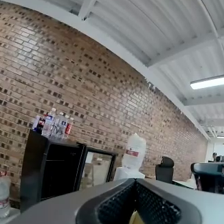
Seen from the camera, the point at (39, 84) lies at a depth of 128.7 centimeters.
The point at (165, 180) has a depth from the camera of 121.5 centimeters.
The Euclidean distance from the point at (39, 84) to the point at (128, 187) measures 161.2 centimeters.
From the lens, the point at (117, 198) is about 6.7 centimeters away.
The range from the camera to the point at (128, 187) is 8.3 centimeters.
Measured point to point, the point at (139, 196) and the point at (181, 204) are 5.0 centimeters apart.
The z-distance from the camera to the point at (181, 204) is 4.0 centimeters.
The distance between the lens and the point at (104, 198) is 6.1 centimeters.
